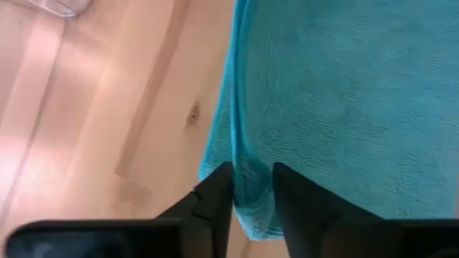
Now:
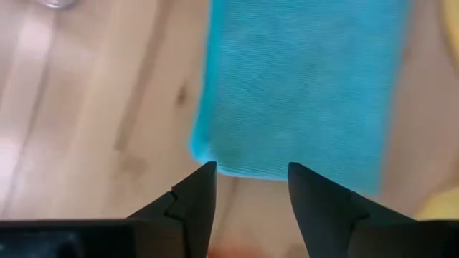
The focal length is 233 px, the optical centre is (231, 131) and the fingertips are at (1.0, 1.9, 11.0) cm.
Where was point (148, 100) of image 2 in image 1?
[156, 119]
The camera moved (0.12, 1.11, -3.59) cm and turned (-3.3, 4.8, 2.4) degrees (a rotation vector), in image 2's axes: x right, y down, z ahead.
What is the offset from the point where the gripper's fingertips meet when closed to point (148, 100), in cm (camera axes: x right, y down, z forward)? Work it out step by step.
Same point in image 1: (156, 119)
Lens distortion: small
With the camera's turn undone = (156, 119) rotated by (3.3, -4.8, -2.4) degrees = (133, 109)
Shift in x = 133 - 148 = -15 px
Pixels from centre = 133 - 231 = -98 px
Depth = (focal length * move right - pixels from centre * move ahead) / shift = (233 * 0.12 - (-98) * (-3.59)) / (-15) = (27.96 - 351.82) / (-15) = -323.86 / (-15) = 21.6 cm
Right of the camera = (x - centre x) * depth / focal length = (148 - 231) * 21.6 / 233 = -7.7 cm
Down from the camera = (y - centre y) * depth / focal length = (100 - 131) * 21.6 / 233 = -2.9 cm
Offset = (right, down, depth) - fingertips = (-7.7, -2.9, 21.6) - (1.0, 1.9, 11.0) = (-8.7, -4.8, 10.6) cm
Would the fingertips close on that exact spot? no
